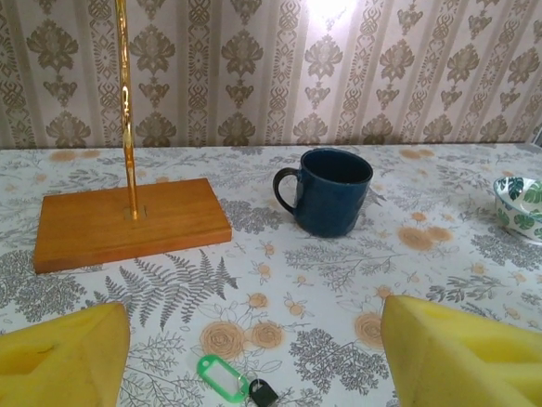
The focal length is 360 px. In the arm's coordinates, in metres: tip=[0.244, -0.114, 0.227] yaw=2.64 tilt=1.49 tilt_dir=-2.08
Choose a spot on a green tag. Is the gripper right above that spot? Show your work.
Green tag: at (223, 376)
Where the gripper would land: below the image
Offset right in the image ≈ -0.004 m
Offset up in the image ≈ 0.112 m
Image right, in the arm's axes = (cos(yaw), sin(yaw)) = (cos(2.64), sin(2.64)) = (-0.877, 0.481)
Image up, in the arm's axes = (-sin(yaw), cos(yaw)) = (-0.481, -0.877)
Move = offset right * image right + offset up * image up = -0.004 * (-0.877, 0.481) + 0.112 * (-0.481, -0.877) = (-0.050, -0.100) m
Target = tip + move = (0.244, -0.114) + (-0.050, -0.100) = (0.194, -0.214) m
Distance to move = sqrt((-0.050)^2 + (-0.100)^2) = 0.112 m
Lined up (within 0.02 m)? 0.112 >= 0.02, so no
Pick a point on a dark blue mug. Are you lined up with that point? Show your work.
Dark blue mug: at (333, 191)
Where the gripper would land: below the image
Offset right in the image ≈ 0.106 m
Offset up in the image ≈ 0.289 m
Image right, in the arm's axes = (cos(yaw), sin(yaw)) = (cos(2.64), sin(2.64)) = (-0.877, 0.481)
Image up, in the arm's axes = (-sin(yaw), cos(yaw)) = (-0.481, -0.877)
Move = offset right * image right + offset up * image up = 0.106 * (-0.877, 0.481) + 0.289 * (-0.481, -0.877) = (-0.232, -0.202) m
Target = tip + move = (0.244, -0.114) + (-0.232, -0.202) = (0.012, -0.316) m
Distance to move = sqrt((-0.232)^2 + (-0.202)^2) = 0.308 m
Lined up (within 0.02 m)? 0.308 >= 0.02, so no
